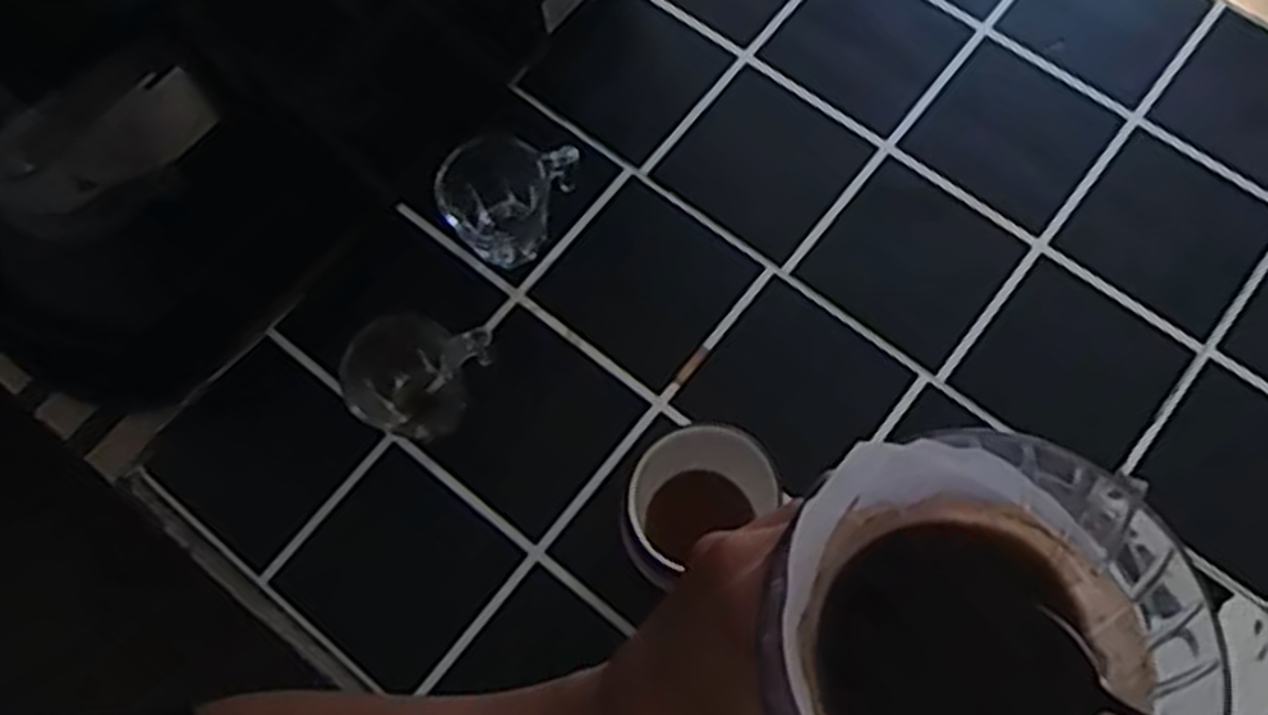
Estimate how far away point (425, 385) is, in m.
0.500
